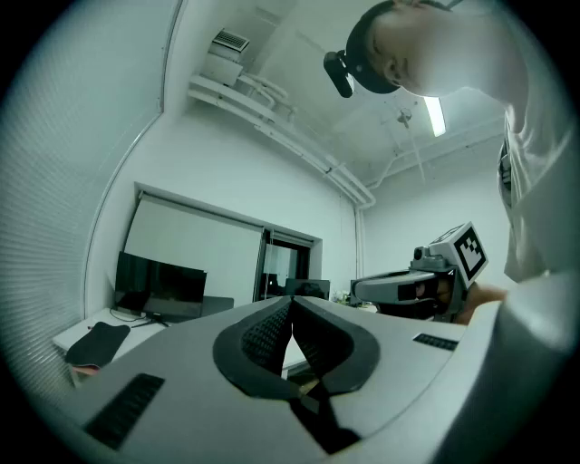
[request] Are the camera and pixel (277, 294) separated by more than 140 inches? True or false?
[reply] false
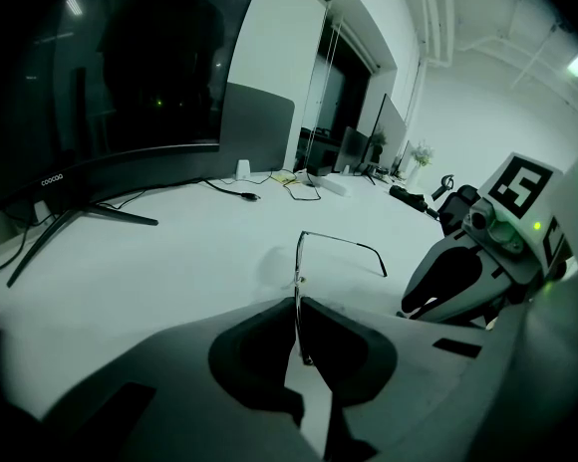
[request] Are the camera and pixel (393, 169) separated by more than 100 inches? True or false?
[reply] false
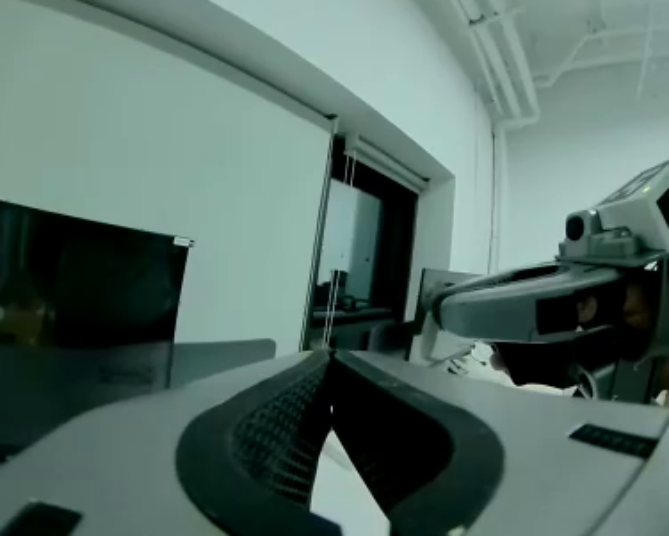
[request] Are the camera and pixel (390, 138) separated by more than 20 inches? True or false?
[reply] true
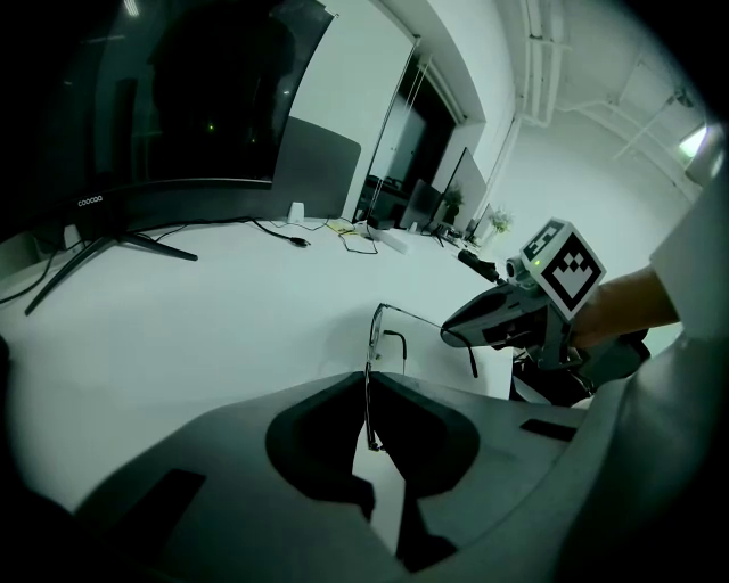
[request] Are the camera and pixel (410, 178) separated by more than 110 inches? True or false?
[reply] false
